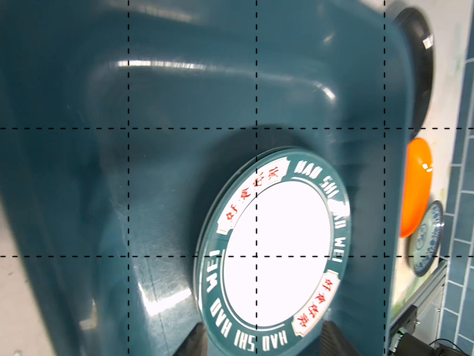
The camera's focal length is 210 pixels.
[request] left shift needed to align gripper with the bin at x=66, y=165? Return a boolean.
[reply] True
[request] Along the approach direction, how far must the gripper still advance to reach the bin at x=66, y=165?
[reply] 5.0cm
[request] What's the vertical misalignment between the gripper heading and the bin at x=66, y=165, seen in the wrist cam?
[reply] 5.6cm up
